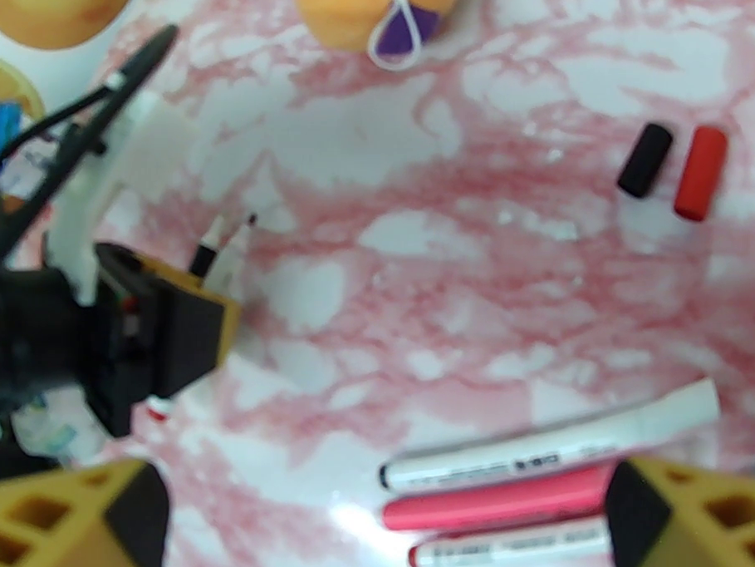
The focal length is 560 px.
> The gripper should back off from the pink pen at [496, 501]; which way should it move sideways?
Left.
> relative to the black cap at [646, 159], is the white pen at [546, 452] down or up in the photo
Down.
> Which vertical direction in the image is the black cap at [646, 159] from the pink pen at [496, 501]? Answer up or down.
Up.
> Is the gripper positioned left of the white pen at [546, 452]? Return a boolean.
True
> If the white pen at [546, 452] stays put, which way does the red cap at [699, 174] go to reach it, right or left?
Left.
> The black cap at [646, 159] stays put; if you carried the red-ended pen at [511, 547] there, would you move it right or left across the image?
Right.
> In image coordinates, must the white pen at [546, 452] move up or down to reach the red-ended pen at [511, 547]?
Down.
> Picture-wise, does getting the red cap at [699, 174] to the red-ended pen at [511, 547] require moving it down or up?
Down.
